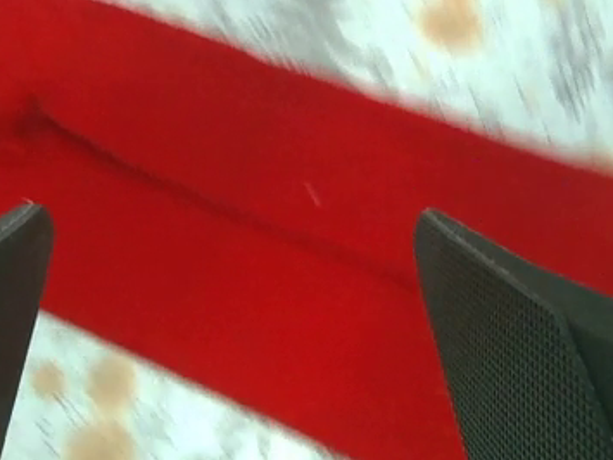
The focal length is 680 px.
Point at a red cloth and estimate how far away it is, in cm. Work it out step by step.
Location: (233, 196)
Endpoints: (106, 338), (222, 43)
Apparent size = sqrt((222 - 106)^2 + (338 - 43)^2) = 317 px
Real size: about 21.9 cm
Depth = focal length * real size / apparent size = 680 * 21.9 / 317 = 47.0 cm
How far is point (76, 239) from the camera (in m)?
0.433
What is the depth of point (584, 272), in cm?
40.6
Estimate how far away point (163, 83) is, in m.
0.480
